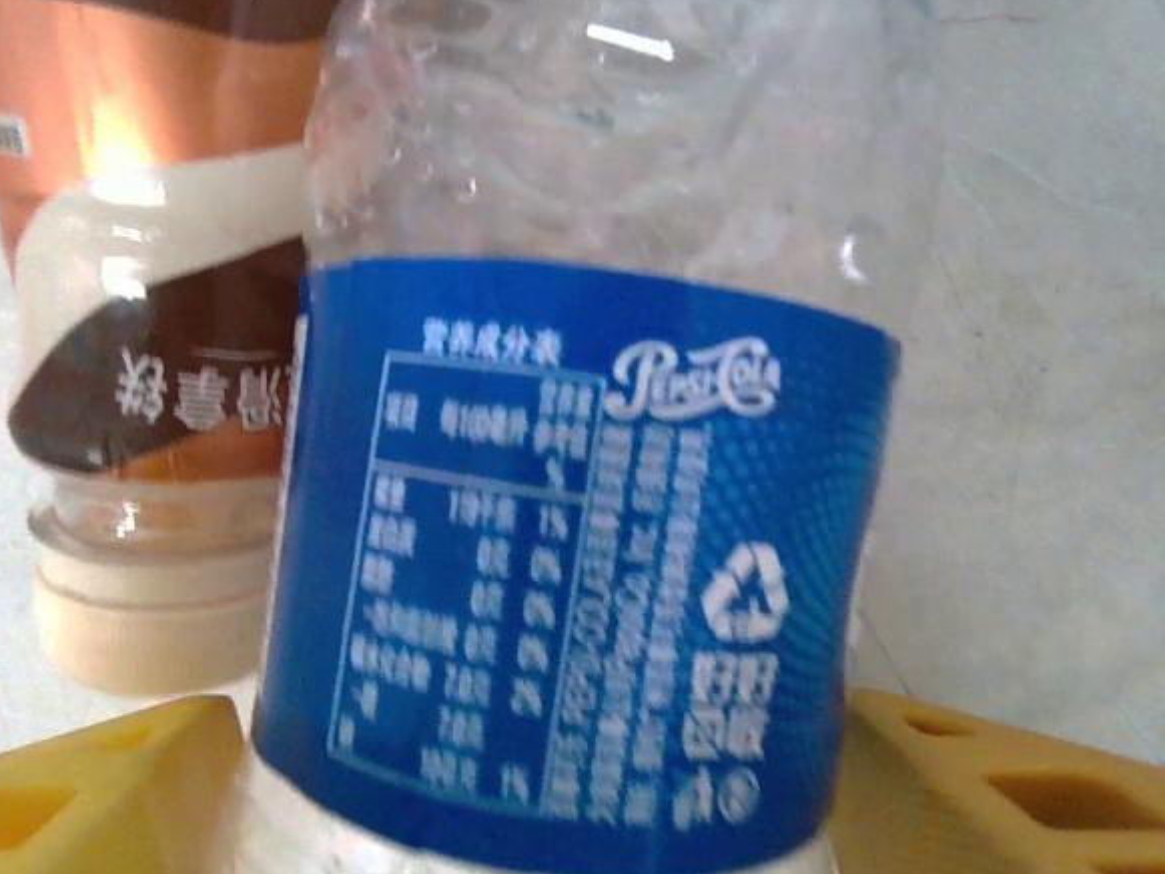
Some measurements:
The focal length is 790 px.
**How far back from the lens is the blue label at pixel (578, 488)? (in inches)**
2.3 inches.

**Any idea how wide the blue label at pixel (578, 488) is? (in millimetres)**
50 millimetres.

